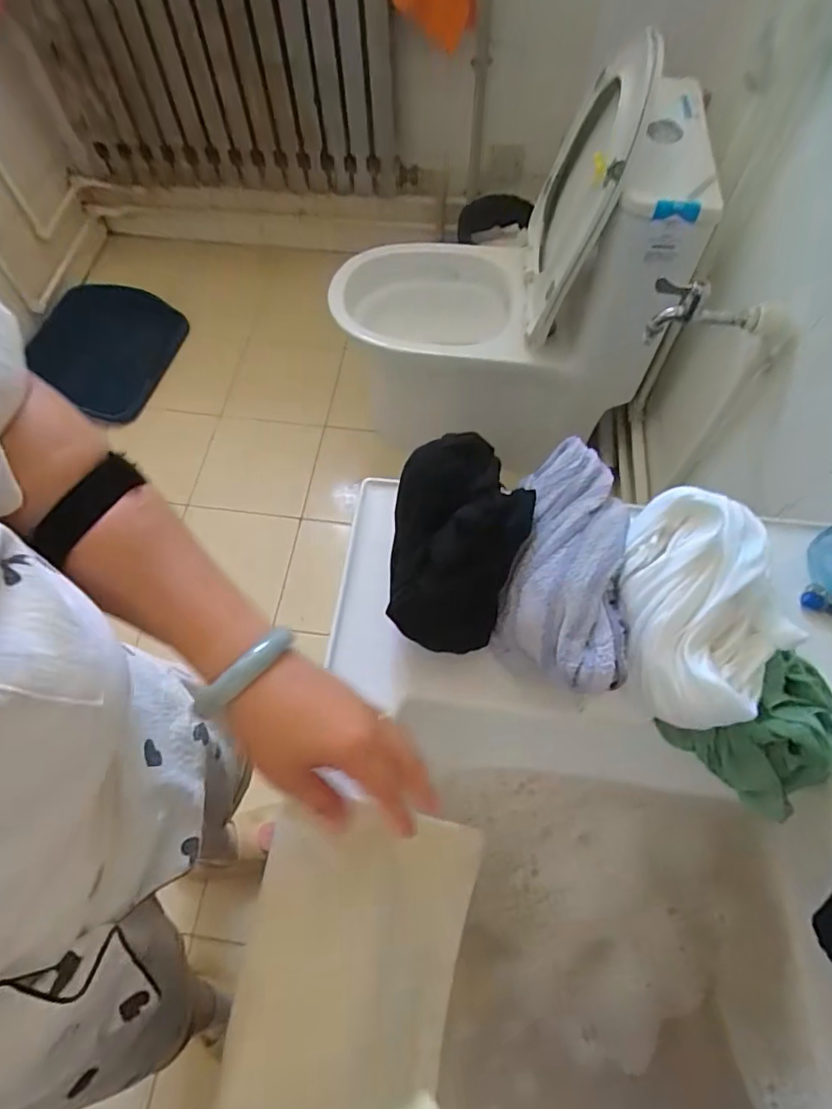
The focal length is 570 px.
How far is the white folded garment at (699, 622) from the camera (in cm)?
38.5
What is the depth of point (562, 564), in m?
0.389
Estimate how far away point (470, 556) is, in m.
0.390
